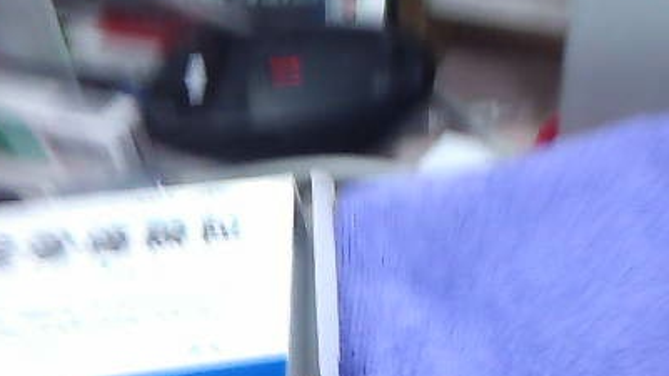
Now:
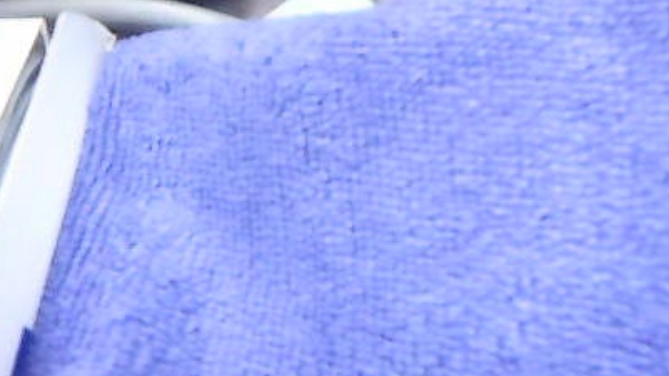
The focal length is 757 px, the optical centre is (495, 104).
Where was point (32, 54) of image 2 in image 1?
[295, 202]
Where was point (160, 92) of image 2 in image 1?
[381, 220]
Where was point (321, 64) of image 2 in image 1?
[483, 197]
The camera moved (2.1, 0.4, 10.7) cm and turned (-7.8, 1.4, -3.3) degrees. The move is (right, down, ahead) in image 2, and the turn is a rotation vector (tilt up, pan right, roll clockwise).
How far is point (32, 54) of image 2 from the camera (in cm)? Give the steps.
In image 1: (295, 202)
Lens distortion: small
Corrected for the turn = (295, 202) rotated by (7.8, -1.4, 3.3) degrees = (274, 87)
Parallax in x = 274 - 32 = 242 px
Pixels from centre = 274 - 495 = -221 px
Depth = (focal length * move right - pixels from centre * move ahead) / parallax = (757 * 2.1 - (-221) * 10.7) / 242 = (1589.7 - (-2364.7)) / 242 = 3954.4 / 242 = 16.3 cm
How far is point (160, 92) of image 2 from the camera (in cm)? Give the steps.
In image 1: (381, 220)
Lens distortion: small
Corrected for the turn = (381, 220) rotated by (7.8, -1.4, 3.3) degrees = (360, 109)
Parallax in x = 360 - 160 = 200 px
Pixels from centre = 360 - 495 = -135 px
Depth = (focal length * move right - pixels from centre * move ahead) / parallax = (757 * 2.1 - (-135) * 10.7) / 200 = (1589.7 - (-1444.5)) / 200 = 3034.2 / 200 = 15.2 cm
